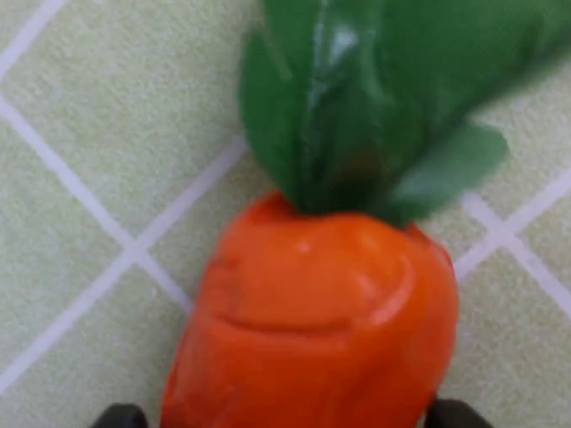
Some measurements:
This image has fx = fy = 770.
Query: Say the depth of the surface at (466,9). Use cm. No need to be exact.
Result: Roughly 11 centimetres.
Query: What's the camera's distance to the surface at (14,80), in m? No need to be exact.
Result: About 0.13 metres from the camera.
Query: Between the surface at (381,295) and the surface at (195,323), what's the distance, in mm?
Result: It's about 26 millimetres.
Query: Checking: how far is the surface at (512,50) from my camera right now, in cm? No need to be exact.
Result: I'd estimate 11 centimetres.
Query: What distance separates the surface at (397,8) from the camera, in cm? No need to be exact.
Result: Roughly 10 centimetres.
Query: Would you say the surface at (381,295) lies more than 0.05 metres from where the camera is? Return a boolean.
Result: True
